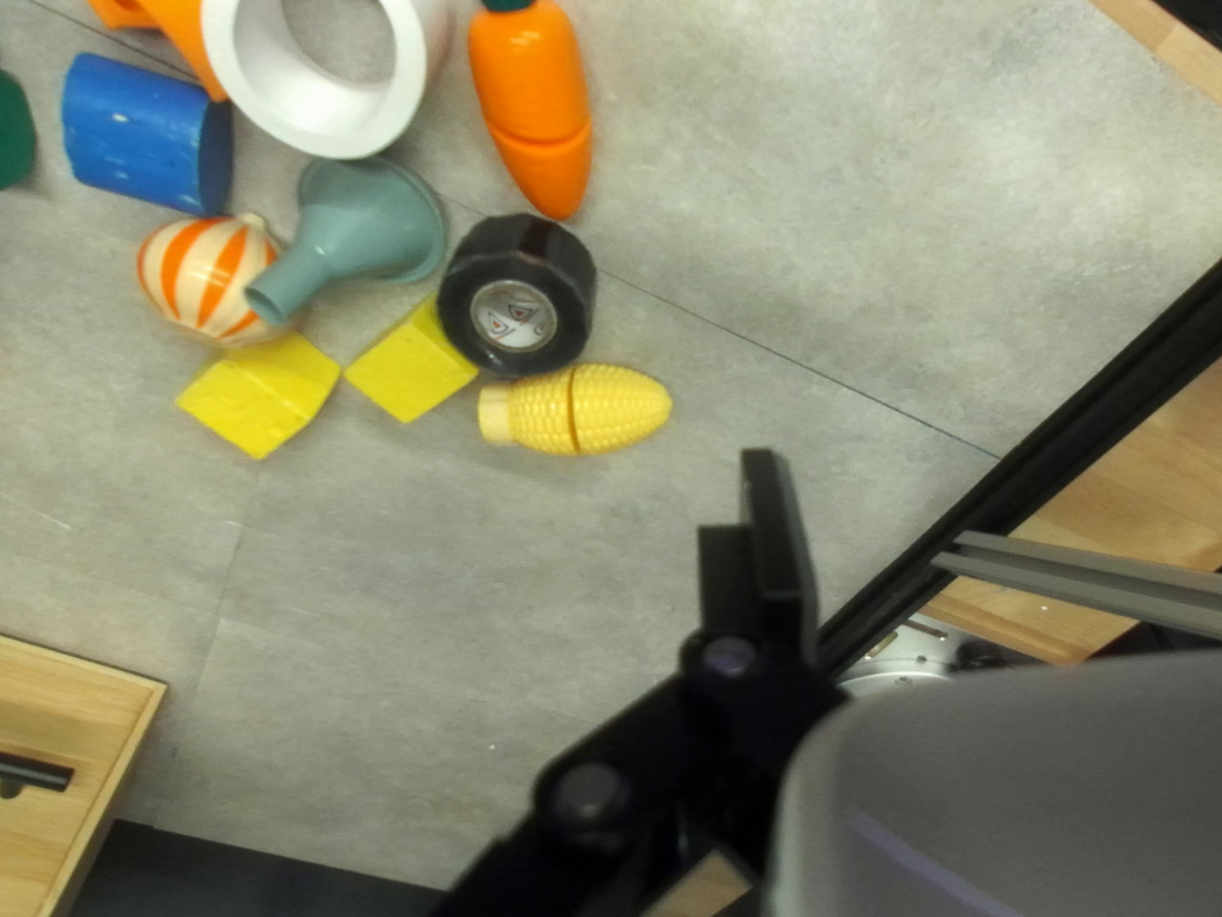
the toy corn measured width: 3.6 centimeters
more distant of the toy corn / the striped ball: The toy corn
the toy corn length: 7.9 centimeters
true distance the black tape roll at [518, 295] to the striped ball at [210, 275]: 10.2 centimeters
